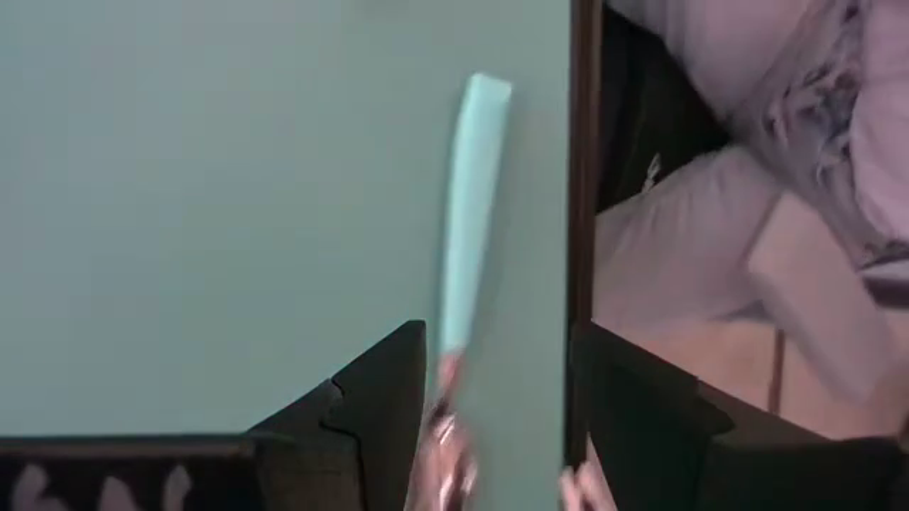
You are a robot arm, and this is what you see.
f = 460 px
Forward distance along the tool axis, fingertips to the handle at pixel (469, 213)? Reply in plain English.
The forward distance from the fingertips along the approach axis to the handle at pixel (469, 213) is 0.089 meters.
